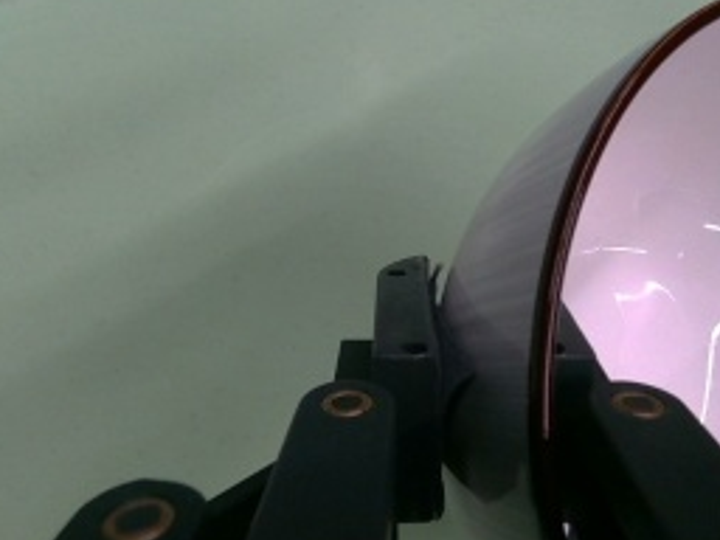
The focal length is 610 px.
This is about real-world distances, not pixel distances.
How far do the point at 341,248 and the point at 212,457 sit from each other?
0.06 meters

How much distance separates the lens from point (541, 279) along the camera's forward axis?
74 mm

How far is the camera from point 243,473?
0.494ft

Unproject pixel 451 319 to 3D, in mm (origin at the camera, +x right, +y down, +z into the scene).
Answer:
(14, 8, 95)

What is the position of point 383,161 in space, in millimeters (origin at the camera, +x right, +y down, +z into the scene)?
(7, -32, 184)

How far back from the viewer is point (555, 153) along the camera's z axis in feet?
0.28

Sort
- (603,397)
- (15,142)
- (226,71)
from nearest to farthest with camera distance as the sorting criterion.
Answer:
(603,397)
(15,142)
(226,71)

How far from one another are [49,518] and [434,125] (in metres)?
0.15

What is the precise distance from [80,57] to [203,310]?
0.244ft

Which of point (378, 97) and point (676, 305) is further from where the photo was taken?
point (378, 97)

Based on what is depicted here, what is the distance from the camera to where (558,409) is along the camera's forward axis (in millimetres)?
74

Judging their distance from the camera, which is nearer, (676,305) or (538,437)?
(538,437)

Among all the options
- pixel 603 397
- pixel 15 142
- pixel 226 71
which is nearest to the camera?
pixel 603 397

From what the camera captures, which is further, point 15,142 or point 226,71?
point 226,71

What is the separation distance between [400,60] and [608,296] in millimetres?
99

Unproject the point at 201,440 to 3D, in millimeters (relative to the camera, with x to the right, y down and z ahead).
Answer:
(-38, 41, 150)

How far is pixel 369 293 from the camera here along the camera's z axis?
0.565 feet

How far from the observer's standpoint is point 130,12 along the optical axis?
0.17m

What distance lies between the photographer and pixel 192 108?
171mm

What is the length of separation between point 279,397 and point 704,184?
0.391 ft

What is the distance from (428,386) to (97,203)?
0.11m

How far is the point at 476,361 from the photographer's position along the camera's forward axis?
0.278 ft

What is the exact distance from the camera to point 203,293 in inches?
6.25
